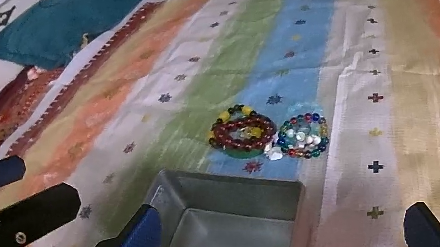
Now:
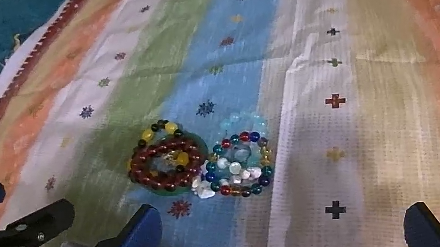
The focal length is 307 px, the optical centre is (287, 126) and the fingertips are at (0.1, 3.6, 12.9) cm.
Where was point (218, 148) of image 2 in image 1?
[287, 123]
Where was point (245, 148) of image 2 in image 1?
[306, 127]
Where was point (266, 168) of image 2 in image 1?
[324, 138]
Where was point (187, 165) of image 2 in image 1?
[261, 136]
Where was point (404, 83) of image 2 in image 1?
[428, 88]
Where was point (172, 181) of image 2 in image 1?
[249, 144]
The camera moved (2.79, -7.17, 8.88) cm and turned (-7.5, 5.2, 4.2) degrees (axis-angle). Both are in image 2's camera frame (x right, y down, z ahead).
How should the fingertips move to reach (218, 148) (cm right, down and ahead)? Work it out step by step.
In image 1: (287, 123)
Lens distortion: small
With the camera's turn undone = (287, 123) rotated by (7.5, -5.2, -4.2) degrees = (257, 83)
Disparity in y = 83 - 148 = -65 px
Pixels from centre = 83 - 126 = -43 px
Depth = (focal length * move down - pixels from centre * move ahead) / disparity = (307 * (-7.17) - (-43) * 8.88) / (-65) = (-2201.19 - (-381.84)) / (-65) = -1819.35 / (-65) = 28.0 cm
Right of the camera: about -6.5 cm
Down from the camera: about 2.1 cm
Offset = (right, down, depth) - fingertips = (-6.5, 2.1, 28.0) - (0.1, 3.6, 12.9) = (-6.6, -1.5, 15.1) cm
Would the fingertips close on that exact spot? no
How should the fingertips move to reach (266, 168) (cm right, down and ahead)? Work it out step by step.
In image 1: (324, 138)
Lens distortion: small
With the camera's turn undone = (324, 138) rotated by (7.5, -5.2, -4.2) degrees = (295, 96)
Disparity in y = 96 - 168 = -72 px
Pixels from centre = 96 - 126 = -30 px
Depth = (focal length * move down - pixels from centre * move ahead) / disparity = (307 * (-7.17) - (-30) * 8.88) / (-72) = (-2201.19 - (-266.4)) / (-72) = -1934.79 / (-72) = 26.9 cm
Right of the camera = (x - centre x) * depth / focal length = (266 - 287) * 26.9 / 307 = -1.8 cm
Down from the camera = (y - centre y) * depth / focal length = (168 - 126) * 26.9 / 307 = 3.7 cm
Offset = (right, down, depth) - fingertips = (-1.8, 3.7, 26.9) - (0.1, 3.6, 12.9) = (-1.9, 0.1, 14.0) cm
Would the fingertips close on that exact spot? no
